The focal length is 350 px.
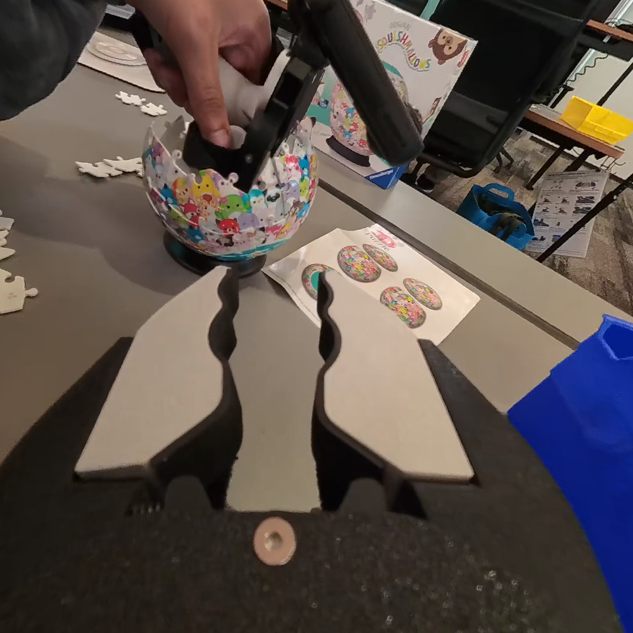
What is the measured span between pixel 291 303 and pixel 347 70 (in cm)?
16.6

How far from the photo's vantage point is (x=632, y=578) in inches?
7.46

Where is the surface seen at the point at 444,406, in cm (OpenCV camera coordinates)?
(2.6, 1.9, 7.9)

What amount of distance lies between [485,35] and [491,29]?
0.093 feet

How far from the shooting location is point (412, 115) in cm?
45.9

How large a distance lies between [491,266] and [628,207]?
531.5 centimetres

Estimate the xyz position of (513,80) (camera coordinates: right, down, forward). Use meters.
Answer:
(0.757, -0.933, 1.415)

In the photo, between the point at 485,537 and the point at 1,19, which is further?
the point at 1,19

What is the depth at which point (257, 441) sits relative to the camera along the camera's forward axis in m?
0.203

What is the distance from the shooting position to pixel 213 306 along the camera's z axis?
100 millimetres

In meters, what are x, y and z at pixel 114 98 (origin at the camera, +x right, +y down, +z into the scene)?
(-0.273, -0.294, 0.422)

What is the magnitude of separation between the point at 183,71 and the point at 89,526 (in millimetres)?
225

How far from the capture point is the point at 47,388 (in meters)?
0.174

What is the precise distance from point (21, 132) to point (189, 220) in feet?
0.846

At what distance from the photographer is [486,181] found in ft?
10.712

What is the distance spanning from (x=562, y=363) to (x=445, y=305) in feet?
0.423

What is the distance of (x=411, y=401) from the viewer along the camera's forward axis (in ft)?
0.260

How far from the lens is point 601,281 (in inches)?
98.81

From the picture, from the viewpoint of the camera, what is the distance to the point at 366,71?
0.198 meters
